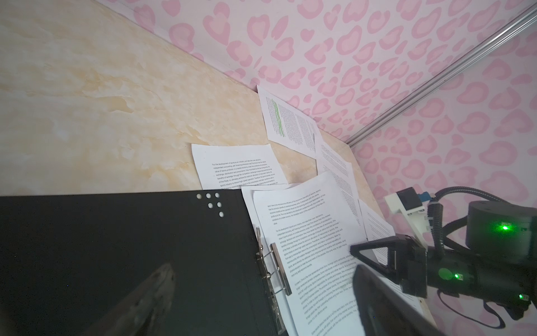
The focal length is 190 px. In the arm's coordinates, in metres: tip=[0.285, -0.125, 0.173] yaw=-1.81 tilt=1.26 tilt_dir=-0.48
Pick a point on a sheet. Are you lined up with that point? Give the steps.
Sheet: at (230, 167)
Where the gripper would land if lowered straight down: (164, 311)
Gap right in the image ≈ 0.051 m
Gap up in the image ≈ 0.206 m
Image right, in the arm's axes = (cos(yaw), sin(yaw)) = (cos(-1.81), sin(-1.81)) = (-0.237, -0.972)
Image up, in the arm's axes = (-sin(yaw), cos(yaw)) = (0.972, -0.237)
Move = gap right * image right + gap up * image up = 0.051 * (-0.237, -0.972) + 0.206 * (0.972, -0.237) = (0.188, -0.098) m
Goal = tip + move = (0.285, -0.125) + (0.188, -0.098) = (0.473, -0.223) m
Distance to move = sqrt(0.188^2 + (-0.098)^2) = 0.212 m
Lined up (within 0.02 m)? 0.212 >= 0.02, so no
